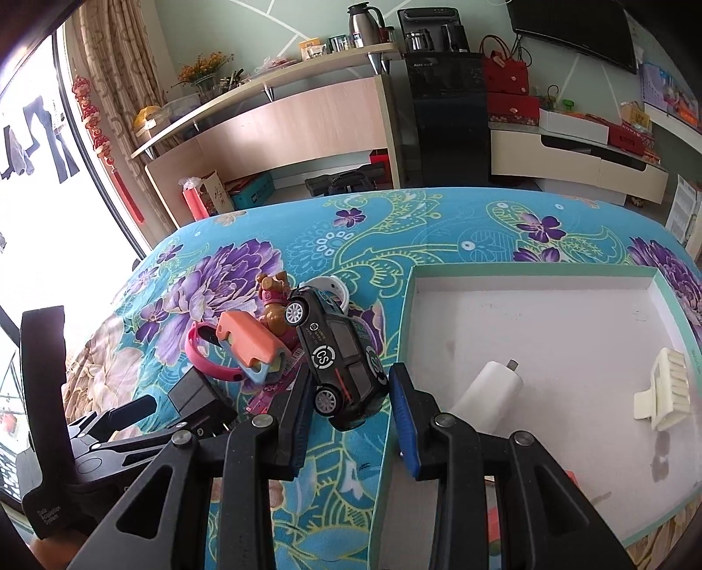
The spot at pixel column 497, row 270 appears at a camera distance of 0.203m.
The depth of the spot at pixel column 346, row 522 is 0.122m.
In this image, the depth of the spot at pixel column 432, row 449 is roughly 0.067m.
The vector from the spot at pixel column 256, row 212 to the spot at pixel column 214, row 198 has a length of 1.056m.
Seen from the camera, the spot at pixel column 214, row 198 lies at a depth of 1.243m.
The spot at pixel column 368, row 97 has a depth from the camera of 1.016m.
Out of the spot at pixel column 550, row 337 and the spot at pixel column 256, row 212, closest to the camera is the spot at pixel column 550, row 337.
